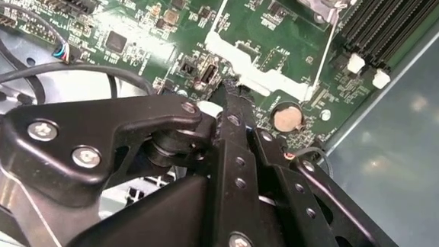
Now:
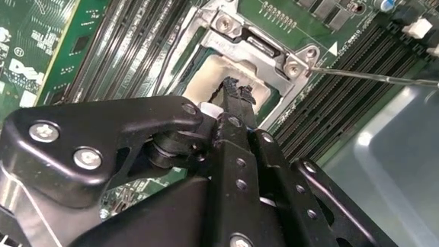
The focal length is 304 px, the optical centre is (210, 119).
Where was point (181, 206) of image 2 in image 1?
on the gripper
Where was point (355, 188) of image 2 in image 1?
out of view
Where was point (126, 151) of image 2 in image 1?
on the gripper
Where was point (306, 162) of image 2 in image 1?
on the gripper
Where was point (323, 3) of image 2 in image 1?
out of view
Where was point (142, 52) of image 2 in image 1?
out of view
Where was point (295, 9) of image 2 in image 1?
out of view
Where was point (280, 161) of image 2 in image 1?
on the gripper
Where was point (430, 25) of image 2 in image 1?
out of view
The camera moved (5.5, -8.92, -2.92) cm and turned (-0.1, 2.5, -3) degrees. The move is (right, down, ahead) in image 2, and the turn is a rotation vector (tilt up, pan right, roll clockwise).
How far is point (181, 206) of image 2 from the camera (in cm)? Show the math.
Match in image 1: it moves with the camera, so can't triangulate
Depth ≈ 7.3 cm
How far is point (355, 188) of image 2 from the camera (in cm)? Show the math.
Match in image 1: out of view, so can't triangulate
Depth ≈ 18.1 cm
